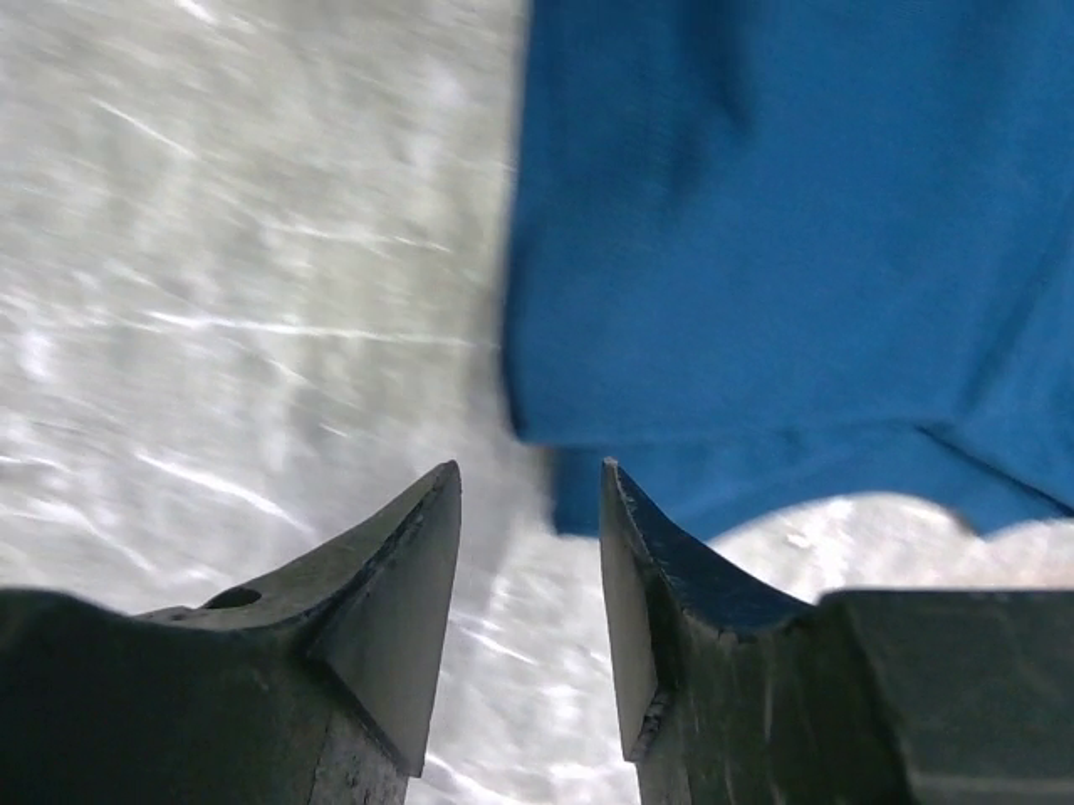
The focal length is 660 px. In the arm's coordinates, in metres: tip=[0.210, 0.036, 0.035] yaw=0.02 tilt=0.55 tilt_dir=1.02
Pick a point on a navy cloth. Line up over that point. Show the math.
Navy cloth: at (792, 267)
Where the gripper would land: (495, 422)
Error right in the image ≈ 0.077 m
Error up in the image ≈ 0.038 m
Image right, in the arm's axes = (cos(yaw), sin(yaw)) = (cos(0.02), sin(0.02)) = (1.000, 0.020)
Image up, in the arm's axes = (-sin(yaw), cos(yaw)) = (-0.020, 1.000)
Move = error right · image right + error up · image up = 0.077 · (1.000, 0.020) + 0.038 · (-0.020, 1.000) = (0.076, 0.040) m
Target = tip + move = (0.210, 0.036) + (0.076, 0.040) = (0.286, 0.076) m
Length of the move = √(0.076² + 0.040²) = 0.086 m
Lined up before the move (within 0.02 m)? 0.086 ≥ 0.02, so no
